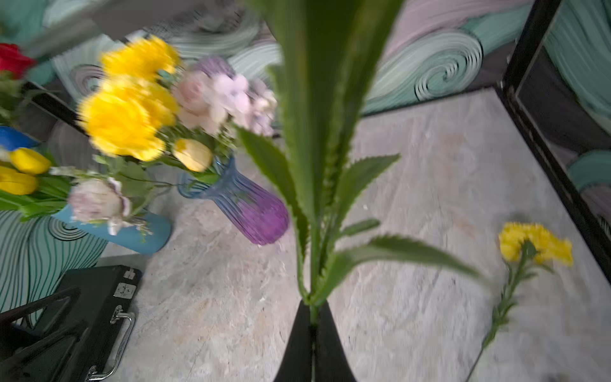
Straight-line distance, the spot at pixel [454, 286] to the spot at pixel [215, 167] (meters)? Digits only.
0.411
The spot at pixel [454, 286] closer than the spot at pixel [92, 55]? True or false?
true
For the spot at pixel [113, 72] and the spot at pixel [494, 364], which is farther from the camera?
spot at pixel [494, 364]
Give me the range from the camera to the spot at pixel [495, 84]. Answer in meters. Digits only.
0.528
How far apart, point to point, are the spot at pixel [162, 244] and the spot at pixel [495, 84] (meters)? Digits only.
0.942
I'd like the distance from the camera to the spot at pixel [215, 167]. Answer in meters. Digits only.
0.304
